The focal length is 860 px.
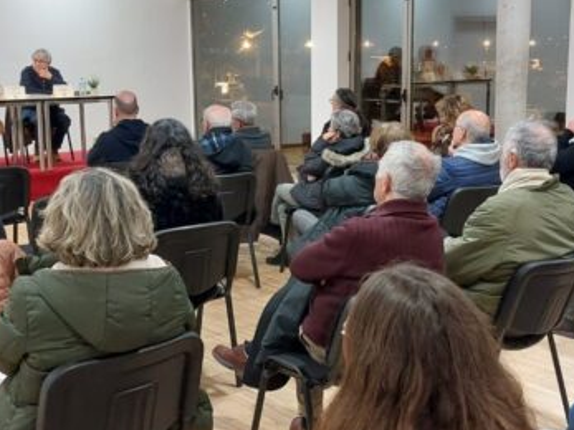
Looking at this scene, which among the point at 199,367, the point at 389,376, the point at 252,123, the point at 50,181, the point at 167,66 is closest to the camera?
the point at 389,376

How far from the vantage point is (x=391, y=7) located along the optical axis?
9.16 m

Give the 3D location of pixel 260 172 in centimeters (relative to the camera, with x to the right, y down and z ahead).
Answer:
(-18, -29, 587)

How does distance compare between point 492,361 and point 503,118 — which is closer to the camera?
point 492,361

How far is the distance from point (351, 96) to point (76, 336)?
4886 mm

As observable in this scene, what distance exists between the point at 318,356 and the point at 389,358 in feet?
5.45

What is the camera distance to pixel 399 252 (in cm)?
280

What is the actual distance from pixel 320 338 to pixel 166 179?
3.96 ft

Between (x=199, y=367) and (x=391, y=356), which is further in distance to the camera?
(x=199, y=367)

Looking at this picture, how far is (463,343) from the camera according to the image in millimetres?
1259

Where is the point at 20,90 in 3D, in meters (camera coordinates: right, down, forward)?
(-2.40, -1.13, 7.76)

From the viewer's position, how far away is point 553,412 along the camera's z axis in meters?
3.74

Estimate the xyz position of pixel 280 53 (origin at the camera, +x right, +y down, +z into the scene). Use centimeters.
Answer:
(-8, -201, 1075)

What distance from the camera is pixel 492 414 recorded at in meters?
1.24

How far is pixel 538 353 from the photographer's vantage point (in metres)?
4.52

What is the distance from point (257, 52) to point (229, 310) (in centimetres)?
734

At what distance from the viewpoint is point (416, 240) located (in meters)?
2.82

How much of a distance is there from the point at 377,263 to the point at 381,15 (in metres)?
6.93

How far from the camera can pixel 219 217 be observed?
393 cm

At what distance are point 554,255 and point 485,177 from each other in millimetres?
1464

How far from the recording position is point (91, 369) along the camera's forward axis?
2042mm

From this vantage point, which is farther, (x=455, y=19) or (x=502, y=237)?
(x=455, y=19)

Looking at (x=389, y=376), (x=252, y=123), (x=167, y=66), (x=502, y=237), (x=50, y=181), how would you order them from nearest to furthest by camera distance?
(x=389, y=376) → (x=502, y=237) → (x=252, y=123) → (x=50, y=181) → (x=167, y=66)
